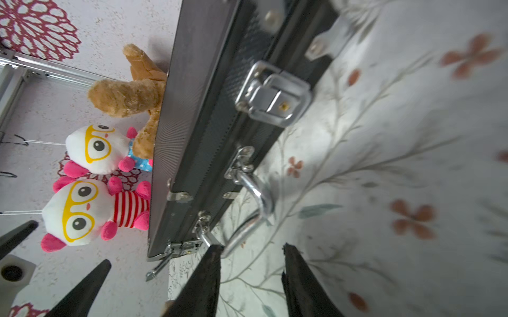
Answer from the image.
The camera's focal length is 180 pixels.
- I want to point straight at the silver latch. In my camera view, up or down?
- Up from the camera's view.
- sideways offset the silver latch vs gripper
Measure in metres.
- Close to 0.010 meters right.
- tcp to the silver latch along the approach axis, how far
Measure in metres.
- Around 0.034 meters to go.
